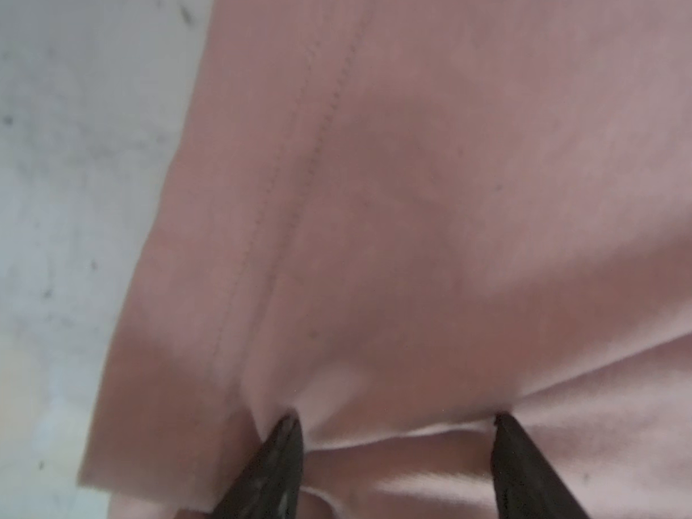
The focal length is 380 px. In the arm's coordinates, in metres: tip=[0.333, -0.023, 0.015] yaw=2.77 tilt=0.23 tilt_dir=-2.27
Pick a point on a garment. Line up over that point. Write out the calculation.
Garment: at (562, 175)
Where the gripper would land: (395, 441)
Offset right in the picture ≈ 0.036 m
Offset up in the picture ≈ 0.061 m
Picture right, in the arm's axes = (cos(yaw), sin(yaw)) = (cos(2.77), sin(2.77)) = (-0.932, 0.363)
Picture up, in the arm's axes = (-sin(yaw), cos(yaw)) = (-0.363, -0.932)
Move = offset right · picture right + offset up · picture up = 0.036 · (-0.932, 0.363) + 0.061 · (-0.363, -0.932) = (-0.056, -0.044) m
New position = tip + move = (0.333, -0.023) + (-0.056, -0.044) = (0.277, -0.067) m
Length of the move = √((-0.056)² + (-0.044)²) = 0.071 m
Lined up before the move (within 0.02 m)? 0.071 ≥ 0.02, so no
